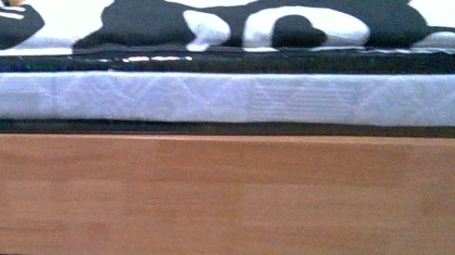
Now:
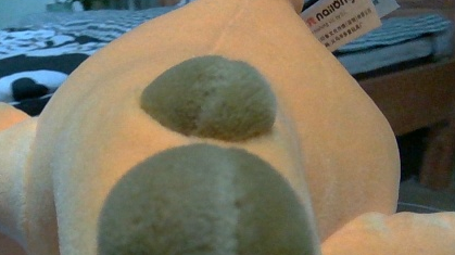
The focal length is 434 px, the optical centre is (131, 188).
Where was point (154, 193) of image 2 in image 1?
out of view
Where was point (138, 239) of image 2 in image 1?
moved
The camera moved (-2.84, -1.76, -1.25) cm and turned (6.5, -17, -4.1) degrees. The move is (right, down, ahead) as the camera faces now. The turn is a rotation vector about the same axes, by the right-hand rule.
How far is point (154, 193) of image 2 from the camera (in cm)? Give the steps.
Match in image 1: out of view, so can't triangulate
Estimated depth ≈ 5.8 cm
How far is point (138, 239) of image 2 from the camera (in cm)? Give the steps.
Match in image 1: it moved, so can't triangulate
Estimated depth ≈ 5.7 cm
